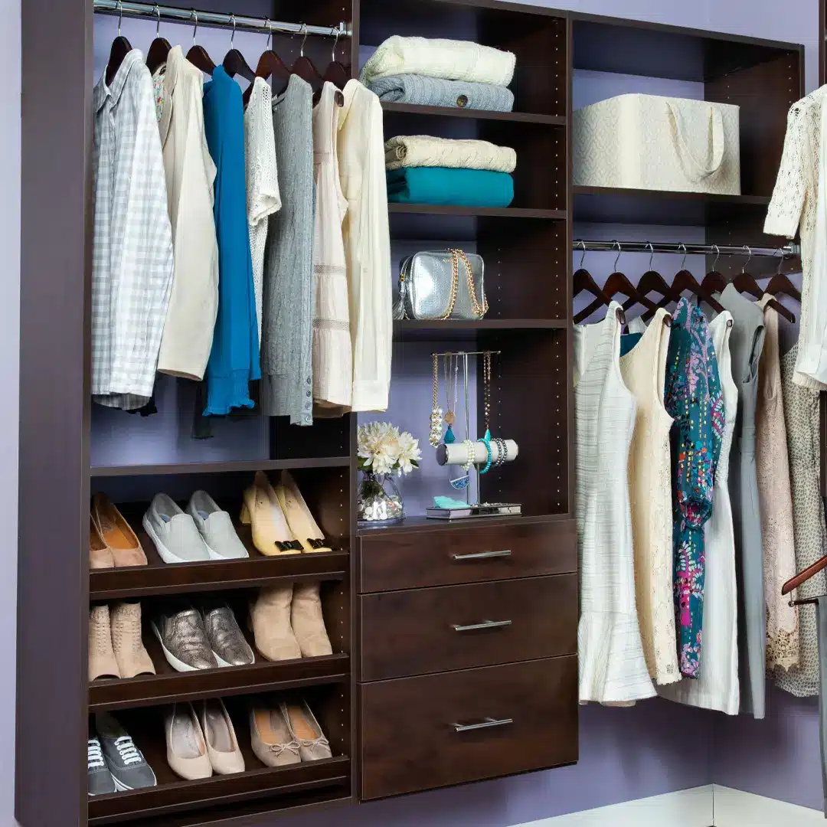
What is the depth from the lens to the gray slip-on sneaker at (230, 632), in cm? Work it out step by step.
Edge pixels: (216, 606), (239, 666)
Actual size across the view ≈ 14.2 cm
Size in the image = sqrt((239 - 216)^2 + (666 - 606)^2) = 64 px
Focal length ≈ 1070 px
Distance from the camera = focal length * actual size / size in the image = 1070 * 14.2 / 64 = 237.4 cm
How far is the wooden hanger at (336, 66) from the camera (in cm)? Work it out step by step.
Edge pixels: (340, 33), (327, 81)
Actual size across the view ≈ 11.2 cm
Size in the image = sqrt((340 - 327)^2 + (81 - 33)^2) = 50 px
Distance from the camera = focal length * actual size / size in the image = 1070 * 11.2 / 50 = 239.7 cm
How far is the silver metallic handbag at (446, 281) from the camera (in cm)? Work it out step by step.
Edge pixels: (392, 308), (488, 308)
Actual size across the view ≈ 23.4 cm
Size in the image = 488 - 392 = 96 px
Distance from the camera = focal length * actual size / size in the image = 1070 * 23.4 / 96 = 260.8 cm
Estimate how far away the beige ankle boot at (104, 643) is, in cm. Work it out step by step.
Edge pixels: (96, 605), (104, 678)
Actual size across the view ≈ 14.9 cm
Size in the image = sqrt((104 - 96)^2 + (678 - 605)^2) = 73 px
Distance from the camera = focal length * actual size / size in the image = 1070 * 14.9 / 73 = 218.4 cm
